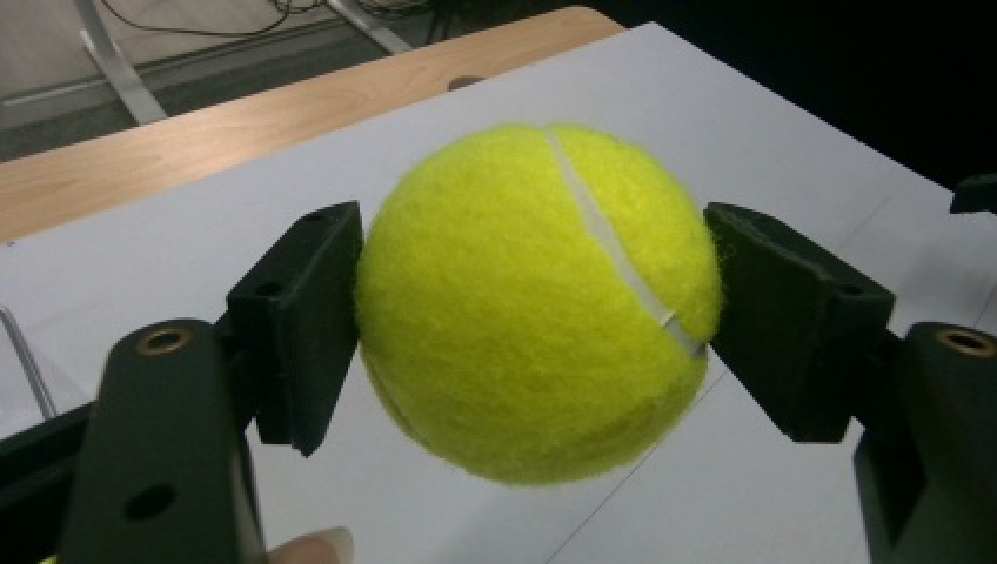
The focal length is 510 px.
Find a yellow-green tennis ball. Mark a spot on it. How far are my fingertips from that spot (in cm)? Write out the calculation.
Where the fingertips would meet: pixel (520, 260), depth ≈ 10.8 cm
Yellow-green tennis ball: pixel (534, 301), depth ≈ 7.8 cm
Ahead = object depth - fingertip depth = 7.8 - 10.8 = -3.0 cm
Right of the fingertips ≈ 0.1 cm
Down from the fingertips ≈ 0.8 cm
Distance = √(ahead² + right² + down²) = √((-3.0)² + 0.1² + 0.8²) = 3.1 cm
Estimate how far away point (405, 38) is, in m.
1.834
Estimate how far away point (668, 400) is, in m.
0.087
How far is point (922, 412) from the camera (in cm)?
6.3
